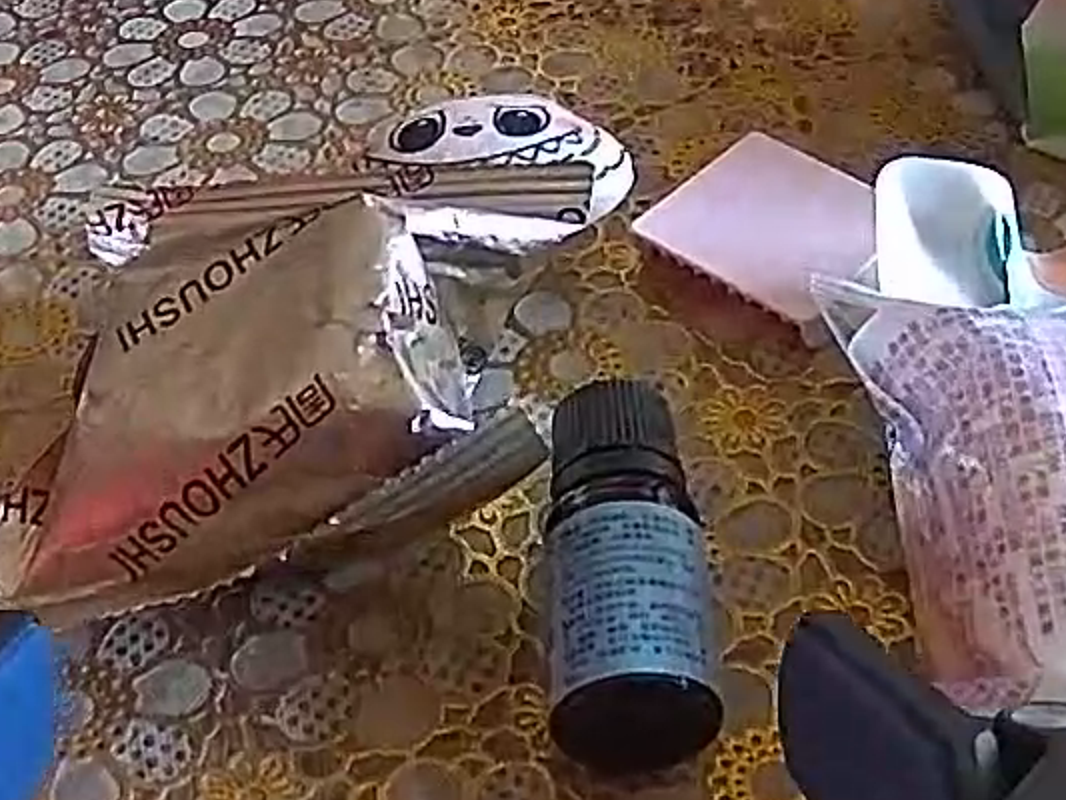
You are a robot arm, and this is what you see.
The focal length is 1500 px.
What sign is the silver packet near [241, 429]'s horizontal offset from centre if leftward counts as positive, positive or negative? Positive
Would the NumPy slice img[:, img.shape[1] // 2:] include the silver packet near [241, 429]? No
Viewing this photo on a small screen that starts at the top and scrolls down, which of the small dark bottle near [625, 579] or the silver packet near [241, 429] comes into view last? The small dark bottle
